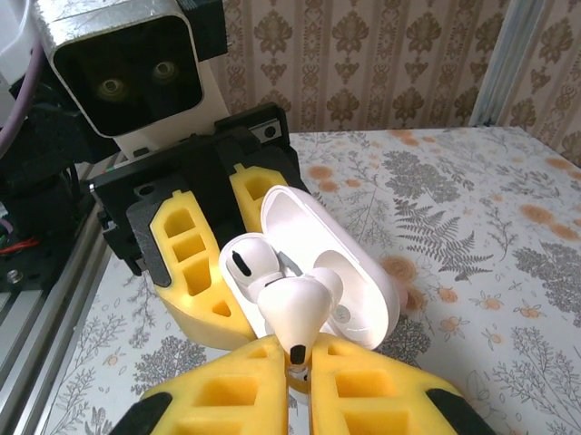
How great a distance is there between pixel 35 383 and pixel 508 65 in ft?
2.895

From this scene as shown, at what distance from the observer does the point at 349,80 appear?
0.699 metres

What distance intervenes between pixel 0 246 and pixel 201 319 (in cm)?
44.4

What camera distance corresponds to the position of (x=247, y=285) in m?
0.110

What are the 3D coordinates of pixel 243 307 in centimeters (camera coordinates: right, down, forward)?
(-1.5, 2.8, 11.0)

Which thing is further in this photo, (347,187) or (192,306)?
(347,187)

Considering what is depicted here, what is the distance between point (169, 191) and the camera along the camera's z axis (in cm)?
13.9

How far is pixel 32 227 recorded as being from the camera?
0.396 m

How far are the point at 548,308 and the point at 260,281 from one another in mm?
370

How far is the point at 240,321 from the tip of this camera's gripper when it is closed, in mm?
28

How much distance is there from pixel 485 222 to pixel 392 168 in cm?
16.5

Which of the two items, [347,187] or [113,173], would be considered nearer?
[113,173]

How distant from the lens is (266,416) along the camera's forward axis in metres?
0.057

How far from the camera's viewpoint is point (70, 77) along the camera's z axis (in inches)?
4.11

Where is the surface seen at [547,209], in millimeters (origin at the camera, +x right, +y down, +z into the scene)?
(355, -10, 488)

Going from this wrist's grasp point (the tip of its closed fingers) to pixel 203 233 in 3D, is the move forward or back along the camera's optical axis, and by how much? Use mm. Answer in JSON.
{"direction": "forward", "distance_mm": 37}

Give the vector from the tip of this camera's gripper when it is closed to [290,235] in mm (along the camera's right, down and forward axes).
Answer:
(-2, -30, 21)

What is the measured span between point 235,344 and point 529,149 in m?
0.701

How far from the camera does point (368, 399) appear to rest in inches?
2.39

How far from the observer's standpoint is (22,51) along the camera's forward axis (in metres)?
0.220

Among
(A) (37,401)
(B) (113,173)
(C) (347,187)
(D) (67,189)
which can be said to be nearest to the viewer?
(B) (113,173)

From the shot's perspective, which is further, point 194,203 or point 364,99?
point 364,99

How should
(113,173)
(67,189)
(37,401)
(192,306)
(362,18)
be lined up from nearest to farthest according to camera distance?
(192,306) < (113,173) < (37,401) < (67,189) < (362,18)

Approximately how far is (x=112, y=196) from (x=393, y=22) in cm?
66.2

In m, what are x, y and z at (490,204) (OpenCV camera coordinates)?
(0.278, -0.018, 0.495)

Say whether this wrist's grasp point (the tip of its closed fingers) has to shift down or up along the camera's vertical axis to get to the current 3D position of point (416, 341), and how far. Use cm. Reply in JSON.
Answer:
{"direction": "down", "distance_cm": 7.8}

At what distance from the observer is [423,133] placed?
674 mm
